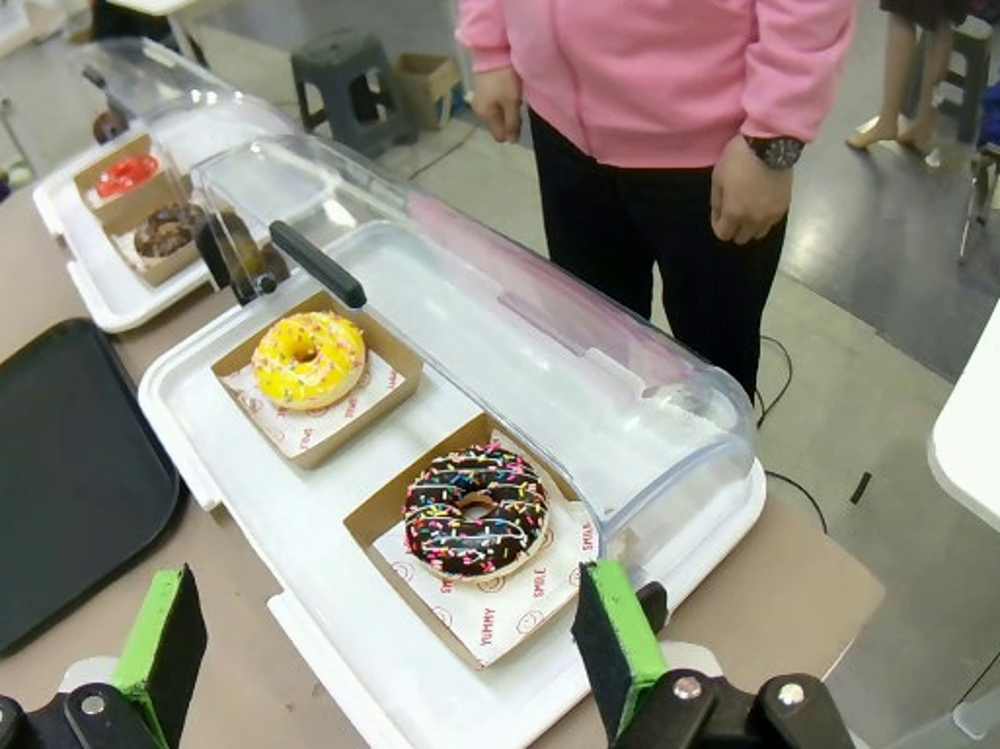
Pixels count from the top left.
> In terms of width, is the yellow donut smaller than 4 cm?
Nope.
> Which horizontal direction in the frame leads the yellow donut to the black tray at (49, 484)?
Left.
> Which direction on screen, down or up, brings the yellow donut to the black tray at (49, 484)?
Down.
